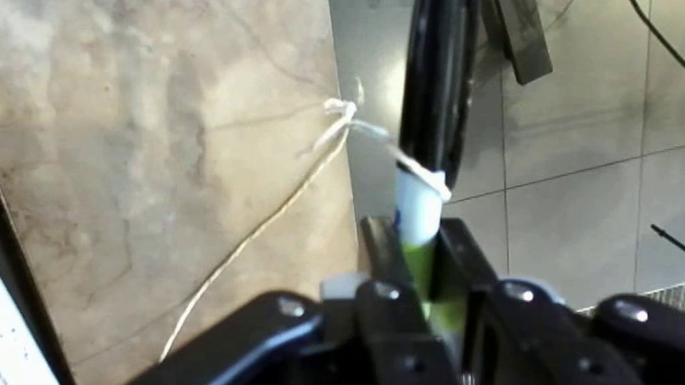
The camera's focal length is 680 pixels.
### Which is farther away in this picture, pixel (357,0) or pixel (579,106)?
Pixel (579,106), I'd say.

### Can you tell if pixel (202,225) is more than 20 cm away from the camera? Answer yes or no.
yes

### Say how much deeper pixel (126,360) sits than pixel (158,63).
Around 5.7 cm, I think.

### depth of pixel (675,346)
It's 11.5 cm away.

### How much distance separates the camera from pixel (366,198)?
Maybe 35.3 cm.

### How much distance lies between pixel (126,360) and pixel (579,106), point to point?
Best guess: 125.9 cm.

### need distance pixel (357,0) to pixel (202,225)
Close to 13.2 cm.

